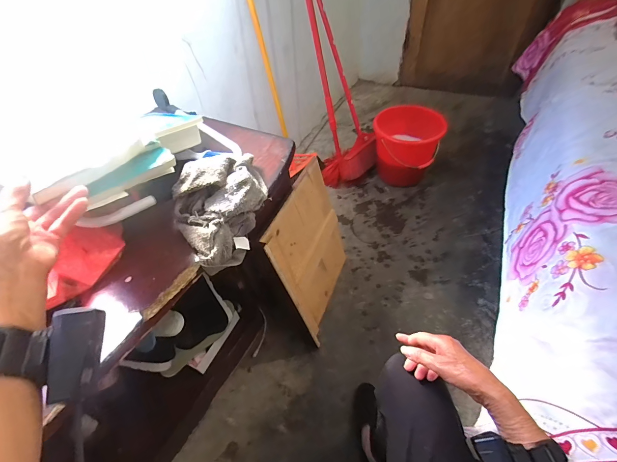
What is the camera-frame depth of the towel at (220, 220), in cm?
49.3
